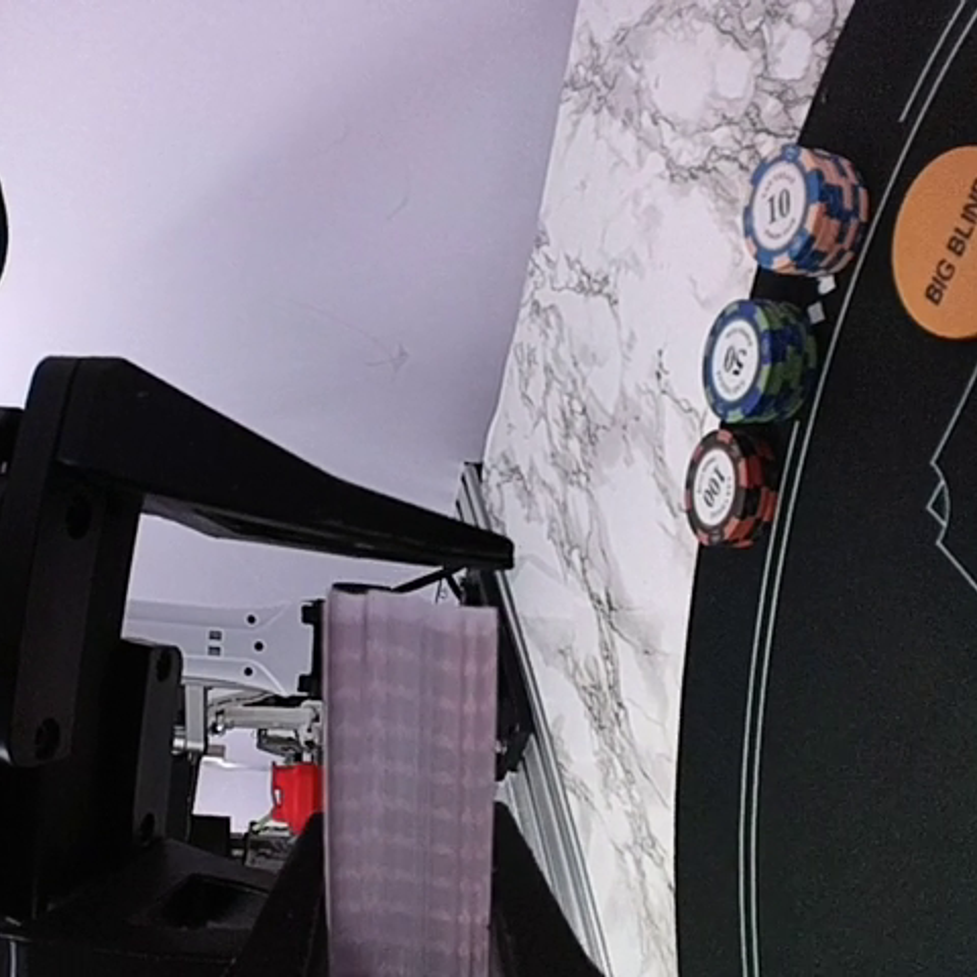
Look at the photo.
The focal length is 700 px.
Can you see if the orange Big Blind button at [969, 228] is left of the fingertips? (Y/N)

N.

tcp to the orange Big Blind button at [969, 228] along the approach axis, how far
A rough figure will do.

7 centimeters along the approach axis.

